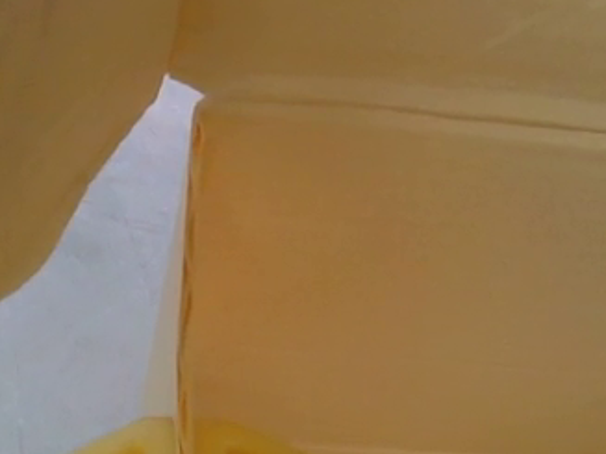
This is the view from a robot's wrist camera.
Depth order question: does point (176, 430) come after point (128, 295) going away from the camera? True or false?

false

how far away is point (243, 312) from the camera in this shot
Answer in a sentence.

Point (243, 312) is at a depth of 10.5 cm.

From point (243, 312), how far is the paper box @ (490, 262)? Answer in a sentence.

The estimated distance from the paper box @ (490, 262) to point (243, 312) is 3.4 cm.

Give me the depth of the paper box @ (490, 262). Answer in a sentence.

Along the camera's viewing axis, the paper box @ (490, 262) is 10.1 cm out.

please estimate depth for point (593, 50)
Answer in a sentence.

In this image, the depth of point (593, 50) is roughly 8.1 cm.

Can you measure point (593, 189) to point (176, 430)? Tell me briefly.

Straight-line distance, point (593, 189) to point (176, 430): 5.8 cm.

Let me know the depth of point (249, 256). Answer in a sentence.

By my estimate, point (249, 256) is 9.6 cm from the camera.

